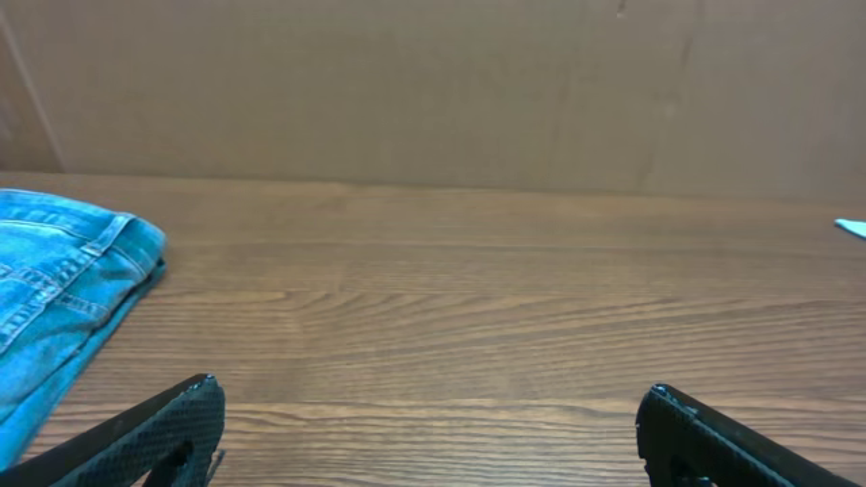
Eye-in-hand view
The blue cloth near 83,265 is located 33.7 centimetres from the end effector's fingertips.
To line up with the waistband, the gripper must shift left.
Measured along the approach axis, the fingertips are short of the waistband by 24.3 centimetres.
